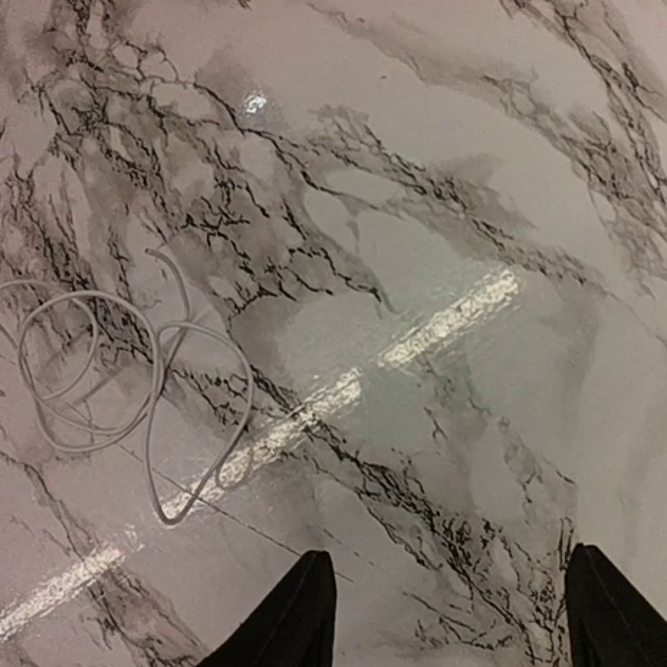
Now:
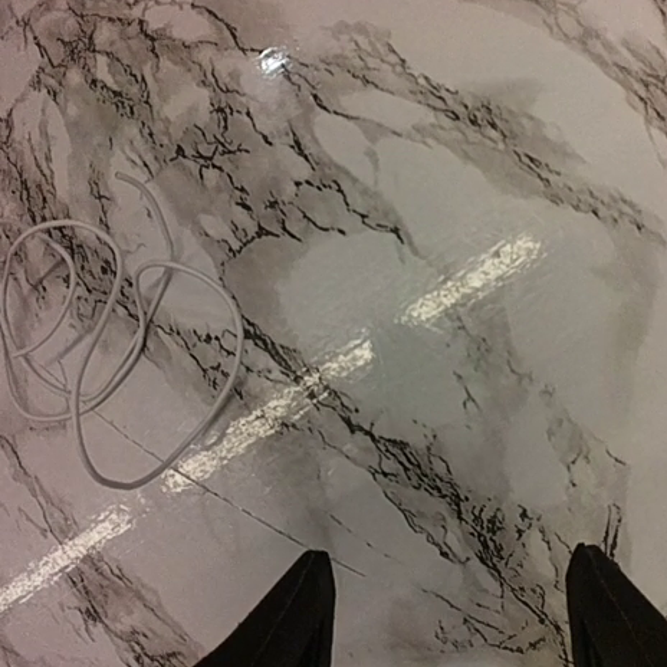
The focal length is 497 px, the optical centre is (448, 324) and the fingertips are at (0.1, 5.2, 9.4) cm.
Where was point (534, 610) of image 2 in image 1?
[500, 610]
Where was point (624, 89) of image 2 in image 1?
[570, 159]
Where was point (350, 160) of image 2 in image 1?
[334, 230]
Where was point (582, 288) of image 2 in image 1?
[532, 335]
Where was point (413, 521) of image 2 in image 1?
[393, 533]
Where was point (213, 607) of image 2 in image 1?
[221, 613]
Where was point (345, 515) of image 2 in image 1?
[336, 529]
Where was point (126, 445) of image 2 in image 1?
[146, 472]
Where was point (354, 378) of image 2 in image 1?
[341, 414]
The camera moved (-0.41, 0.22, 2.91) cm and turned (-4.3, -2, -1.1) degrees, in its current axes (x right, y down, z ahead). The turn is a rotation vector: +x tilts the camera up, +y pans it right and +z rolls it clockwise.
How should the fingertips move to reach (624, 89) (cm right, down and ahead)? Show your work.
In image 1: (570, 159)
Lens distortion: too large to triangulate
Depth ≈ 15.1 cm
Right of the camera ≈ 6.1 cm
Down from the camera ≈ -8.1 cm
From the fingertips = (right, down, depth) - fingertips = (6.1, -8.1, 15.1) - (0.1, 5.2, 9.4) = (6.0, -13.3, 5.7) cm
Would the fingertips close on that exact spot? no
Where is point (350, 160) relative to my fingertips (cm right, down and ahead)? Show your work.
In image 1: (334, 230)
Lens distortion: too large to triangulate
Depth ≈ 14.1 cm
Right of the camera ≈ -2.9 cm
Down from the camera ≈ -4.9 cm
From the fingertips = (right, down, depth) - fingertips = (-2.9, -4.9, 14.1) - (0.1, 5.2, 9.4) = (-3.0, -10.1, 4.7) cm
Would the fingertips close on that exact spot? no
